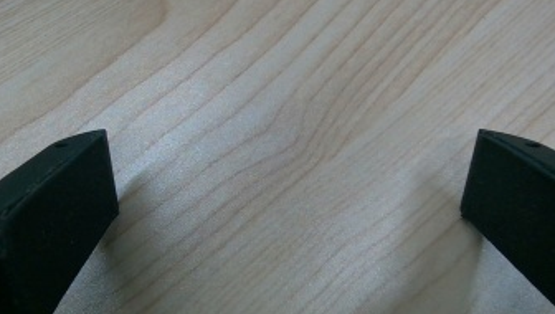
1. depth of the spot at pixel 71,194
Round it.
7 cm
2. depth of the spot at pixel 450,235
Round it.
10 cm
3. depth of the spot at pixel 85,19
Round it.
12 cm
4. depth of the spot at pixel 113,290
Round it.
9 cm
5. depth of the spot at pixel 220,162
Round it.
10 cm
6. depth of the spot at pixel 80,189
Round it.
7 cm
